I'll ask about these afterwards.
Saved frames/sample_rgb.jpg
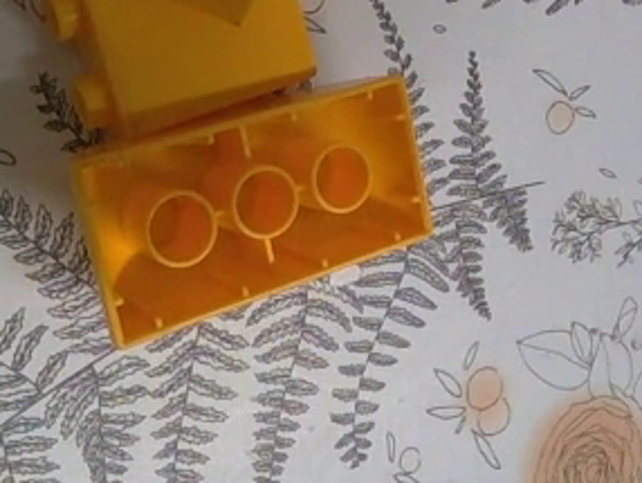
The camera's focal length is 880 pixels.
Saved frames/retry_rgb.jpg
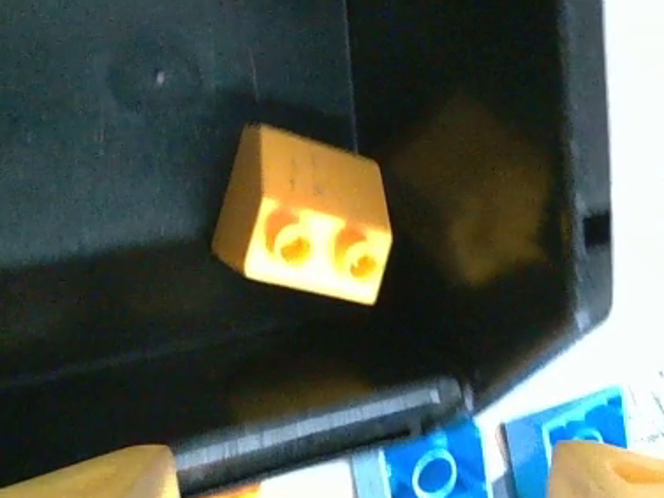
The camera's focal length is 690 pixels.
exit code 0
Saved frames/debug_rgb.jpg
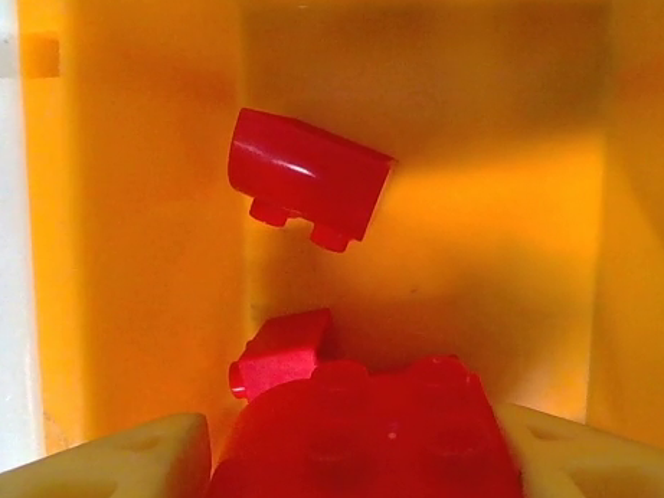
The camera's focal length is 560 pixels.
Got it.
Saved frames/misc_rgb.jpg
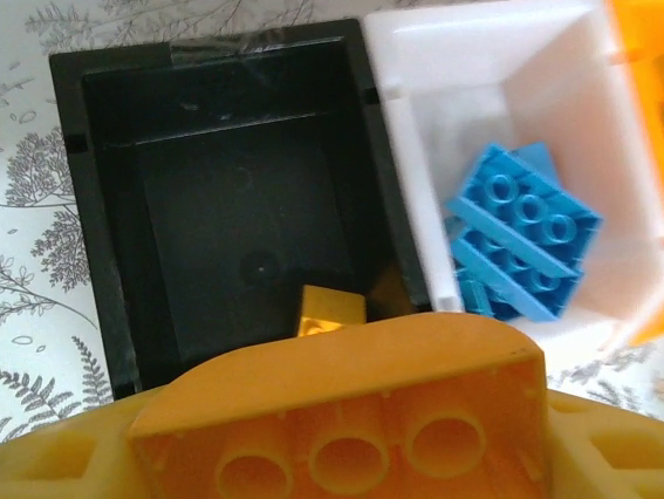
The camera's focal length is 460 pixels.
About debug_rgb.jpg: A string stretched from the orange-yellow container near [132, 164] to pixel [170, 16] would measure 3.5 cm.
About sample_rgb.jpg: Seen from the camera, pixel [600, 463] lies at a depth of 23.3 cm.
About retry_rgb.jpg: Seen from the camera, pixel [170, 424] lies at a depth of 13.5 cm.
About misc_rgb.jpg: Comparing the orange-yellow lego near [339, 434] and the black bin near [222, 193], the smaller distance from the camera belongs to the orange-yellow lego.
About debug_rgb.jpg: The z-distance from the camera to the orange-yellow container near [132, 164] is 11.1 cm.
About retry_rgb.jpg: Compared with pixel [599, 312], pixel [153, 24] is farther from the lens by 3.3 cm.
